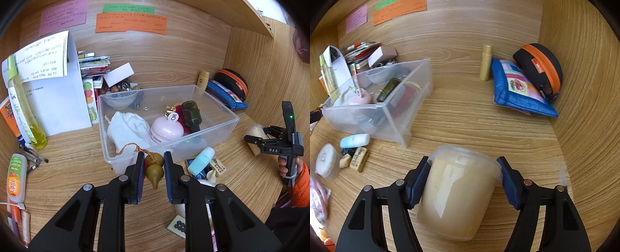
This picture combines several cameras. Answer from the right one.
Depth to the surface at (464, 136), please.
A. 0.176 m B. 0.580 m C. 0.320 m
A. 0.176 m
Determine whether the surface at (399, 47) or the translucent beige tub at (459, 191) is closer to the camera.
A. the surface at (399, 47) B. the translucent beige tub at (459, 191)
B. the translucent beige tub at (459, 191)
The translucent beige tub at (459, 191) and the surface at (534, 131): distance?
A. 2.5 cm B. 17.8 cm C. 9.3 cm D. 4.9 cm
B. 17.8 cm
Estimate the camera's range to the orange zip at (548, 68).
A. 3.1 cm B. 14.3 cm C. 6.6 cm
B. 14.3 cm
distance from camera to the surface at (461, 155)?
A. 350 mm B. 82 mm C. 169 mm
B. 82 mm
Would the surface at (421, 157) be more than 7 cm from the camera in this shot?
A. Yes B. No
A. Yes
